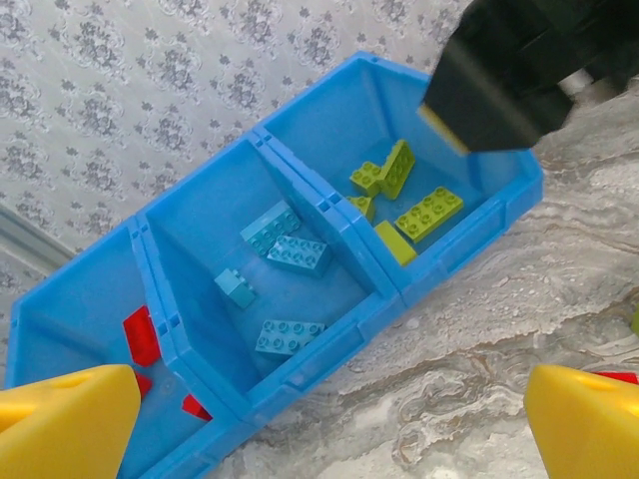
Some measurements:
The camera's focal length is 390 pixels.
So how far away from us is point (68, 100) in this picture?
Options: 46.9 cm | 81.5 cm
46.9 cm
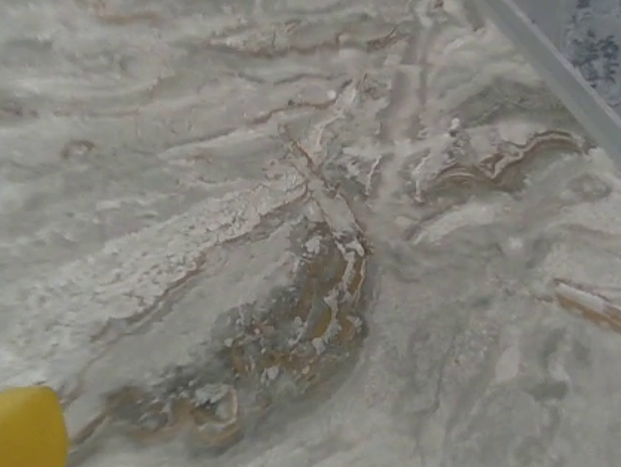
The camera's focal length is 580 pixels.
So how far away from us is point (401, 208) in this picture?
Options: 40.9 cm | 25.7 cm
25.7 cm
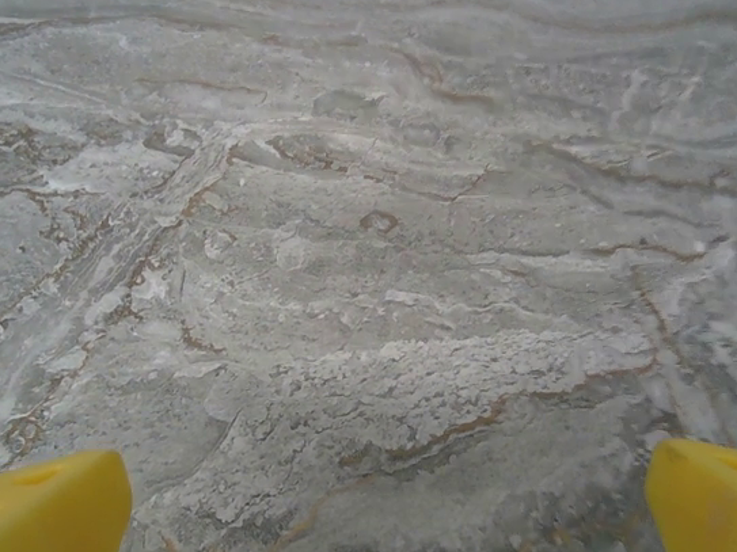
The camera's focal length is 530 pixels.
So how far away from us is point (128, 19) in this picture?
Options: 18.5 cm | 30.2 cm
30.2 cm
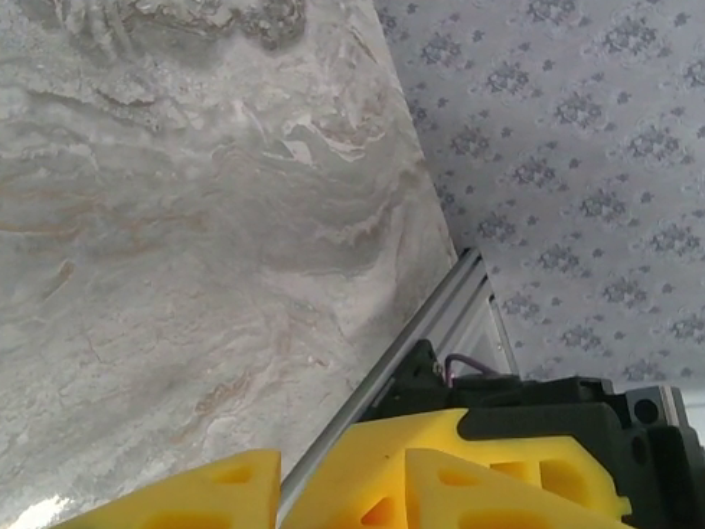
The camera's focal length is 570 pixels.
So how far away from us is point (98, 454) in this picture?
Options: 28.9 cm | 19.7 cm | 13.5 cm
28.9 cm
